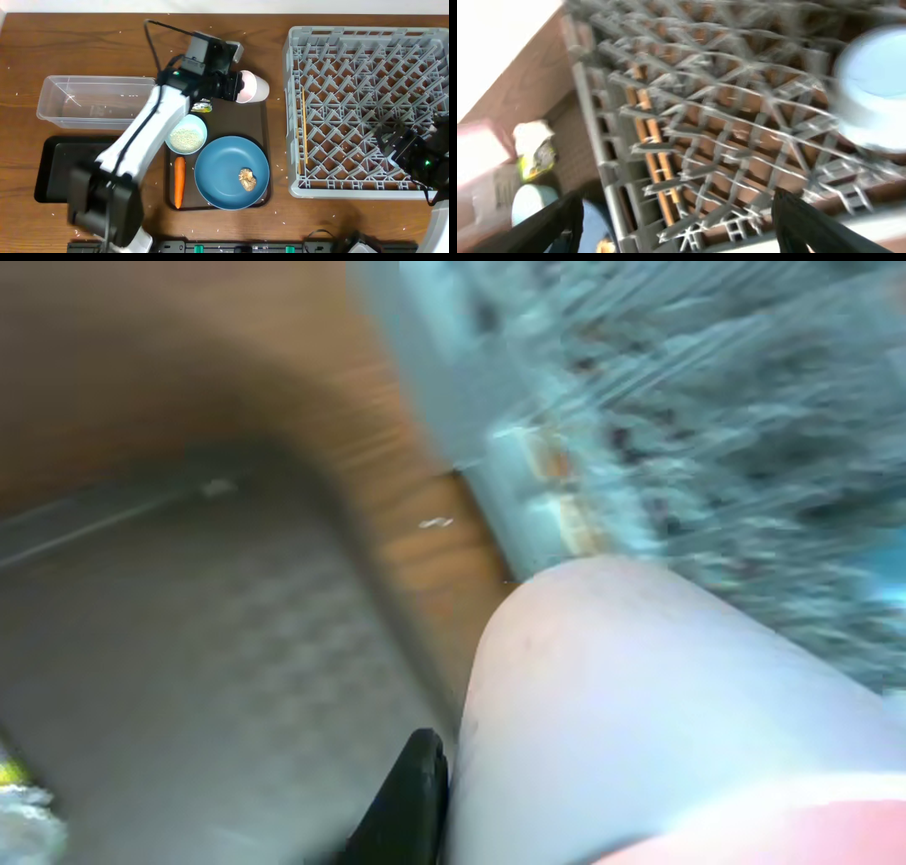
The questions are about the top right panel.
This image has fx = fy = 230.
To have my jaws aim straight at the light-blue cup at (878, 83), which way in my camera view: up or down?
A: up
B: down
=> A
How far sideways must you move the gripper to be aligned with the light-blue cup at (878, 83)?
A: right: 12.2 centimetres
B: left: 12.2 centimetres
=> A
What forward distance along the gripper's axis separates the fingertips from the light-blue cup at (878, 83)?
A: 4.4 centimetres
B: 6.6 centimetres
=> B
